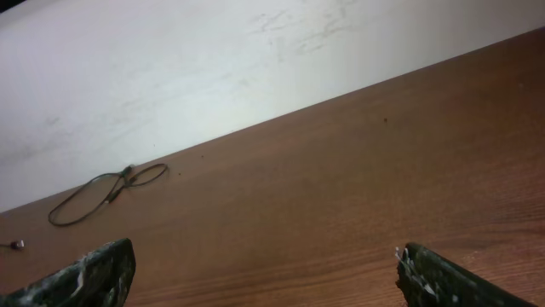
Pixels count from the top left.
[request] What is the distance between the camera and point x=100, y=178?
A) 0.241 meters
B) 0.141 meters
C) 0.414 meters
D) 0.710 meters
[reply] D
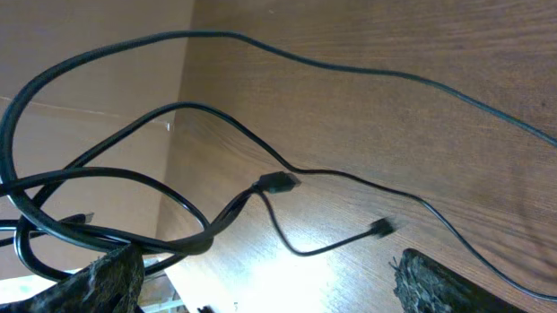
[request] What is the distance between the camera and point x=17, y=23?
A) 0.578 meters
B) 0.270 meters
[reply] A
